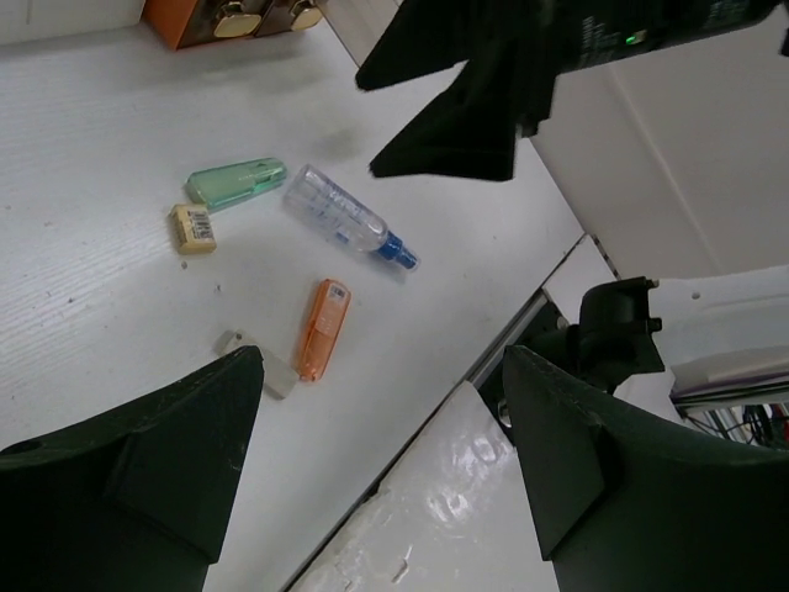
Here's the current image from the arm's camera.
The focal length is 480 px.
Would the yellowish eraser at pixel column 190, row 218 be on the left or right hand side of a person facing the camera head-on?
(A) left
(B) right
B

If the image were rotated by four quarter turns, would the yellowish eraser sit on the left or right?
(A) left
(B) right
A

